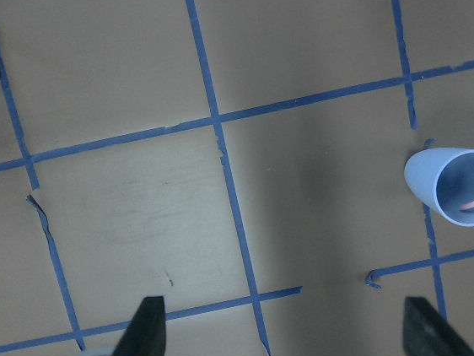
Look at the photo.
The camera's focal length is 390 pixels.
1. Say whether the cup is left of the gripper. True or false?
False
